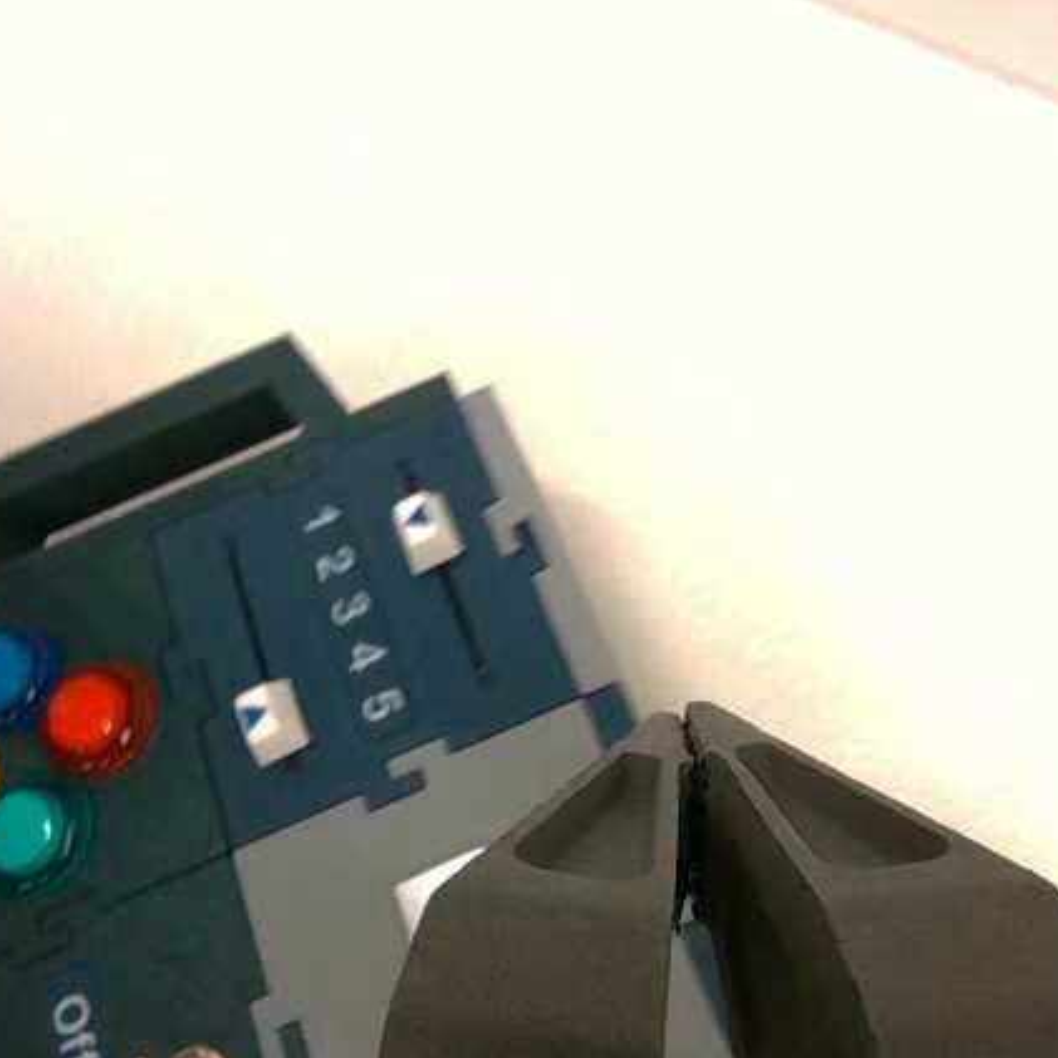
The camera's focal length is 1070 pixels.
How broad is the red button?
~27 millimeters
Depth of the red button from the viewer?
~284 millimeters
